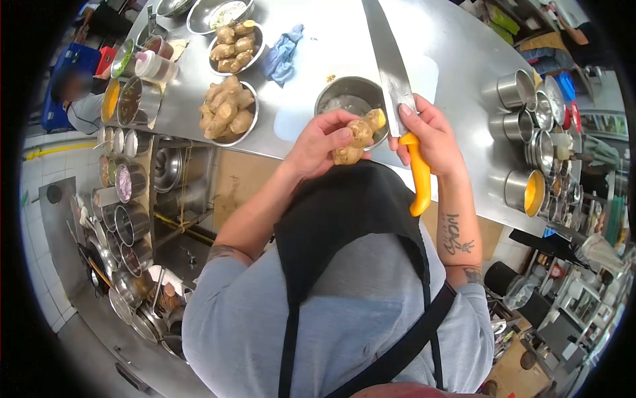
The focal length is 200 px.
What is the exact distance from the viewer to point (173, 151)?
2.745 feet

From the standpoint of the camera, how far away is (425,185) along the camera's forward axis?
0.301 metres

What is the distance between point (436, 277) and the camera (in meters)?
0.223

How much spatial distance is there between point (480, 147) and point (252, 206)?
660 millimetres

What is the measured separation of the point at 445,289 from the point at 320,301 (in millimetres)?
174

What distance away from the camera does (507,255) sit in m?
1.539

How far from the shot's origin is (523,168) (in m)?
0.515

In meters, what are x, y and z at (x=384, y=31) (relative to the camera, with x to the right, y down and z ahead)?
(0.068, -0.219, 0.197)

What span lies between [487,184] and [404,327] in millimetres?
617

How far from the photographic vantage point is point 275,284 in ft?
0.611

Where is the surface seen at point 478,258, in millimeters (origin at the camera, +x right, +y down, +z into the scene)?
(280, 119, 306)

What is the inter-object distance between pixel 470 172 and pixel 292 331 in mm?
634

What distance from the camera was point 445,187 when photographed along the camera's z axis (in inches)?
11.43

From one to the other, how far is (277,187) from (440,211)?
0.286m

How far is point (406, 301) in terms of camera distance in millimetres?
184

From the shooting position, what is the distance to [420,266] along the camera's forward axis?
0.751 feet

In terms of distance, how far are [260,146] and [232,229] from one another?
258 mm

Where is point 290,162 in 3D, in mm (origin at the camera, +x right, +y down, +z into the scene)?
(-64, -51, 302)
